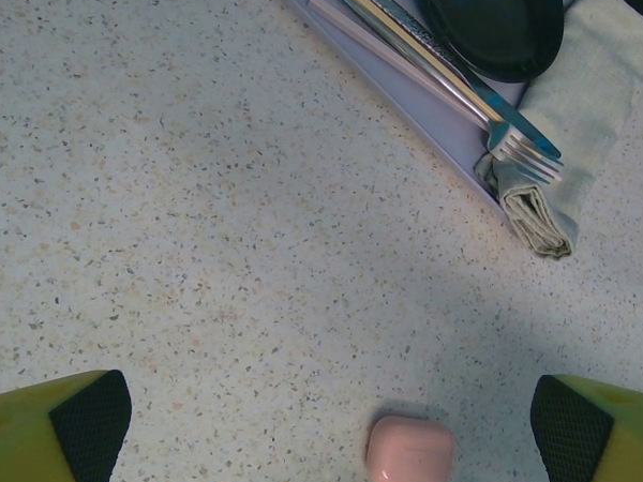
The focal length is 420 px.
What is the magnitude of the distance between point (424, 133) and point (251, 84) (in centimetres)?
12.7

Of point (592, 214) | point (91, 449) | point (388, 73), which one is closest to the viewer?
point (91, 449)

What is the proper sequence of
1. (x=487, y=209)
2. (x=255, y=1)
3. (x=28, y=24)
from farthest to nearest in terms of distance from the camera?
(x=487, y=209), (x=255, y=1), (x=28, y=24)

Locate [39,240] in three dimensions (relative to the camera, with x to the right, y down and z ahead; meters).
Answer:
(-0.145, 0.000, 0.213)

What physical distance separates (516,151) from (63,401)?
327 millimetres

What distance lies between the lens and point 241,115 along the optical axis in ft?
0.854

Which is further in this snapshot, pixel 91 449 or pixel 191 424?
pixel 191 424

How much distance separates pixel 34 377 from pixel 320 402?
0.514ft

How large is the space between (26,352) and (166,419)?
0.078m

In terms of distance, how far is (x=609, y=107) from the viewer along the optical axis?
354 millimetres

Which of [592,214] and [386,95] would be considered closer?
[386,95]

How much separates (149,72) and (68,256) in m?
0.114

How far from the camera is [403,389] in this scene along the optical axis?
28.5 cm

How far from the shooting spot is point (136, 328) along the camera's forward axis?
8.92 inches

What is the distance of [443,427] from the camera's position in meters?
0.277

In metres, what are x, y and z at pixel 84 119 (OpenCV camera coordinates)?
(-0.130, -0.066, 0.226)

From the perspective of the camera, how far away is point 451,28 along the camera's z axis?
310 mm

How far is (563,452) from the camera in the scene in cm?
8.5

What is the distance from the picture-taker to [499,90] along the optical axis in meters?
0.338

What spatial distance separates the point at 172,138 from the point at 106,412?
0.186 m

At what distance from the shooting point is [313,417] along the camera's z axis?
0.850 feet

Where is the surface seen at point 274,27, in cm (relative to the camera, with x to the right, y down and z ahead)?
(-3.1, -14.2, 27.5)

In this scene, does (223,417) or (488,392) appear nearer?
(223,417)
